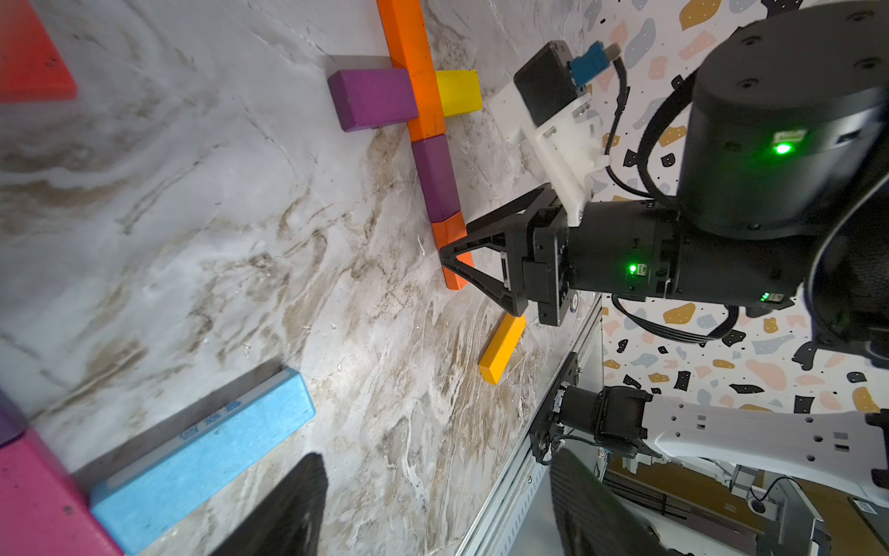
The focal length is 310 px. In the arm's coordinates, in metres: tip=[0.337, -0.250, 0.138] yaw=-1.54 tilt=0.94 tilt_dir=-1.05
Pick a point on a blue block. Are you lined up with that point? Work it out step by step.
Blue block: pixel (159, 489)
Where the gripper would land if lowered vertically: (275, 378)
Error right in the image ≈ -0.050 m
Error up in the image ≈ -0.030 m
Image right, in the arm's axes = (cos(yaw), sin(yaw)) = (cos(-1.54), sin(-1.54)) = (0.031, -1.000)
Image up, in the arm's axes = (-sin(yaw), cos(yaw)) = (1.000, 0.031)
Move = error right × image right + error up × image up = -0.050 × (0.031, -1.000) + (-0.030) × (1.000, 0.031) = (-0.032, 0.049) m
New position = tip + move = (0.337, -0.250) + (-0.032, 0.049) = (0.305, -0.201) m
Distance to move = √((-0.032)² + 0.049²) = 0.059 m
Lined up (within 0.02 m)? 0.059 ≥ 0.02, so no
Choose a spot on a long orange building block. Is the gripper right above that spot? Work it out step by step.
Long orange building block: pixel (418, 68)
Where the gripper would land if lowered vertically: (275, 378)
Error right in the image ≈ 0.102 m
Error up in the image ≈ 0.188 m
Image right, in the arm's axes = (cos(yaw), sin(yaw)) = (cos(-1.54), sin(-1.54)) = (0.031, -1.000)
Image up, in the arm's axes = (-sin(yaw), cos(yaw)) = (1.000, 0.031)
Move = error right × image right + error up × image up = 0.102 × (0.031, -1.000) + 0.188 × (1.000, 0.031) = (0.191, -0.096) m
New position = tip + move = (0.337, -0.250) + (0.191, -0.096) = (0.528, -0.346) m
Distance to move = √(0.191² + (-0.096)²) = 0.214 m
Lined up (within 0.02 m)? 0.214 ≥ 0.02, so no
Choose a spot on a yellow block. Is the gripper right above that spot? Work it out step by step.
Yellow block: pixel (458, 84)
Where the gripper would land if lowered vertically: (275, 378)
Error right in the image ≈ 0.150 m
Error up in the image ≈ 0.195 m
Image right, in the arm's axes = (cos(yaw), sin(yaw)) = (cos(-1.54), sin(-1.54)) = (0.031, -1.000)
Image up, in the arm's axes = (-sin(yaw), cos(yaw)) = (1.000, 0.031)
Move = error right × image right + error up × image up = 0.150 × (0.031, -1.000) + 0.195 × (1.000, 0.031) = (0.200, -0.144) m
New position = tip + move = (0.337, -0.250) + (0.200, -0.144) = (0.537, -0.394) m
Distance to move = √(0.200² + (-0.144)²) = 0.246 m
Lined up (within 0.02 m)? 0.246 ≥ 0.02, so no
